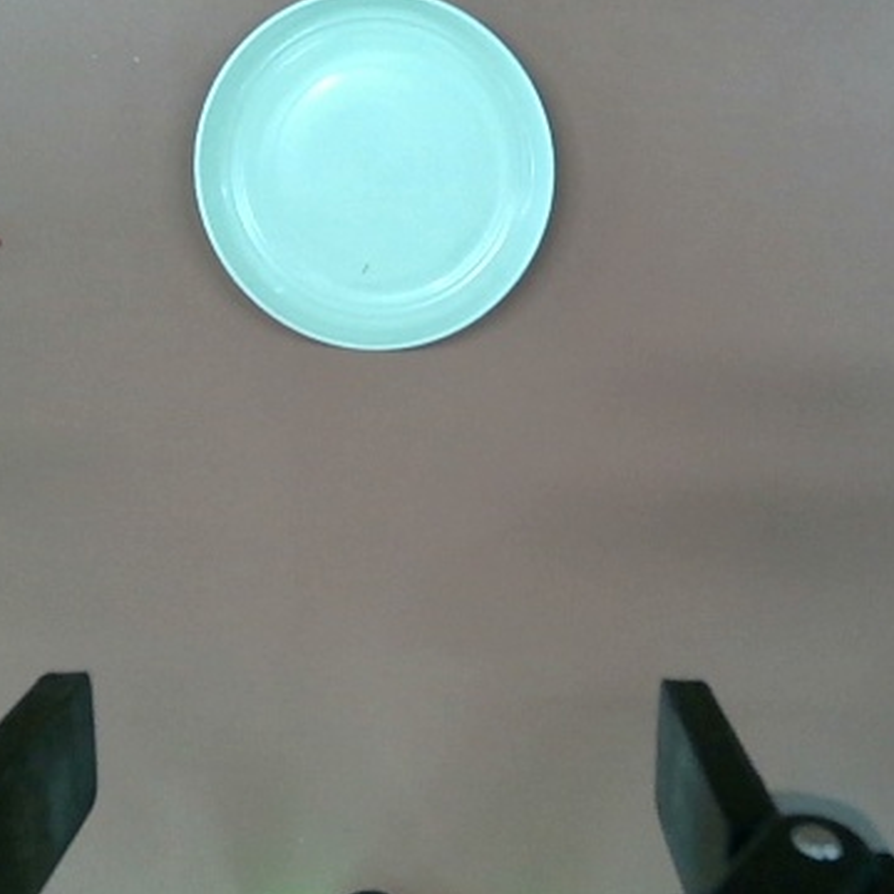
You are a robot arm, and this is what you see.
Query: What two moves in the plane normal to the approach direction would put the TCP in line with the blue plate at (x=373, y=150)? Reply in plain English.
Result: The planar move that aligns the end effector with the blue plate at (x=373, y=150) is 2.8 cm to the left and 12.9 cm up.
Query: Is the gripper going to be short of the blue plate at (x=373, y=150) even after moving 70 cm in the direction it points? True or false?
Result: false
